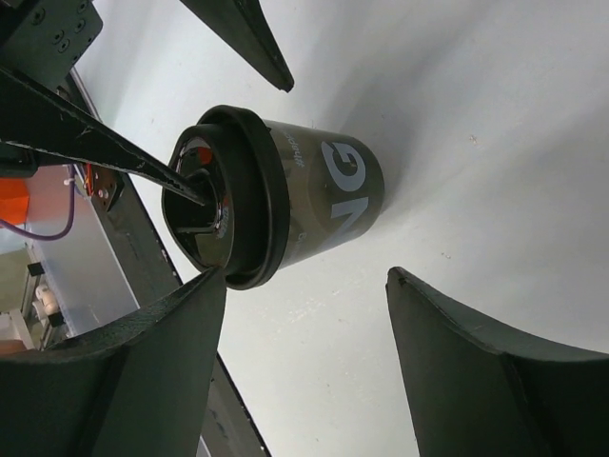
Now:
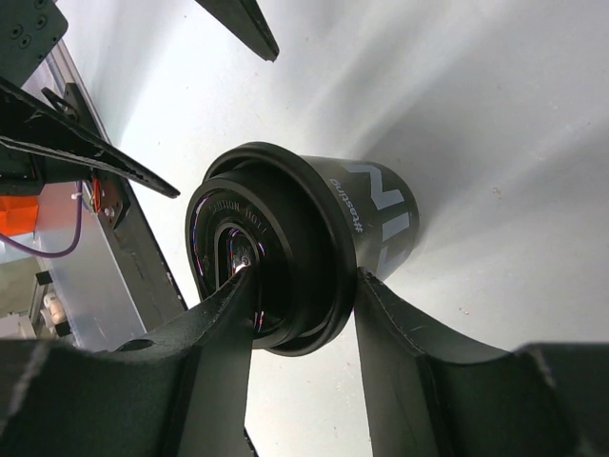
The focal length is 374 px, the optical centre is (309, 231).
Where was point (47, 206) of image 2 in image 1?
[38, 194]
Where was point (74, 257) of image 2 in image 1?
[67, 245]
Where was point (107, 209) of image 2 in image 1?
[100, 191]
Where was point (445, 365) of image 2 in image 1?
on the gripper
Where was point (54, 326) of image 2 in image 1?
[47, 317]
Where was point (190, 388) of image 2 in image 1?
on the gripper
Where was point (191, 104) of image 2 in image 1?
[184, 80]
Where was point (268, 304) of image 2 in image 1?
moved
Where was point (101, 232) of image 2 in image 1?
[94, 216]
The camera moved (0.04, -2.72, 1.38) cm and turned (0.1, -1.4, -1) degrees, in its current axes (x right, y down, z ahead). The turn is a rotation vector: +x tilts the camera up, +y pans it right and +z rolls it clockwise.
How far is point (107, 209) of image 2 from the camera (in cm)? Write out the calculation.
Match in image 1: (100, 191)
Lens distortion: small
Corrected for the turn = (100, 191) rotated by (-0.1, 1.4, 1) degrees = (113, 189)
Parallax in y = 189 - 209 = -20 px
Pixels from centre = 189 - 231 = -42 px
Depth = (focal length * move down - pixels from centre * move ahead) / parallax = (374 * (-2.72) - (-42) * 1.38) / (-20) = (-1017.28 - (-57.96)) / (-20) = -959.32 / (-20) = 48.0 cm
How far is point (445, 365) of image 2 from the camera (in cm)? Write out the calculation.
Match in image 1: it moves with the camera, so can't triangulate
Depth ~ 4.7 cm
